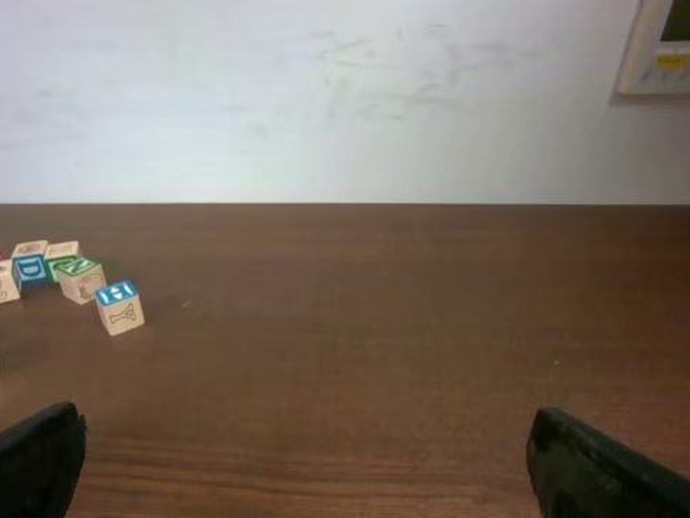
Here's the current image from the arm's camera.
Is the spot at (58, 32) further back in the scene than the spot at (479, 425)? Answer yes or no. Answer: yes
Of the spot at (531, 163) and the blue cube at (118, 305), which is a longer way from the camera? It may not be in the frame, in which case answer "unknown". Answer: spot at (531, 163)
